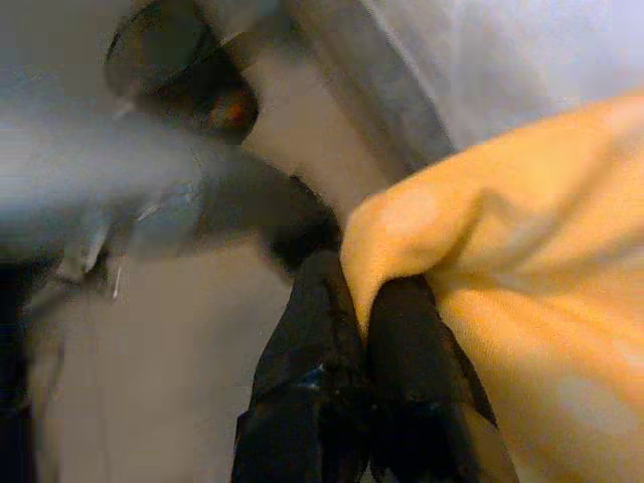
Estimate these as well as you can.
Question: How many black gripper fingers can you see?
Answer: I can see two black gripper fingers.

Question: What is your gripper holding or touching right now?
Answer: Yellow-orange fabric

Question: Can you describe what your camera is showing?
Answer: My black gripper is at a piece of yellow-orange fabric with paler patches, above a beige floor, with blurry grey and dark objects to the left.

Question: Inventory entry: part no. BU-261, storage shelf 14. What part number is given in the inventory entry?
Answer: The part number is BU-261.

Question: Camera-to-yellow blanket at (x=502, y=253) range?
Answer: Depth: 2.9in.

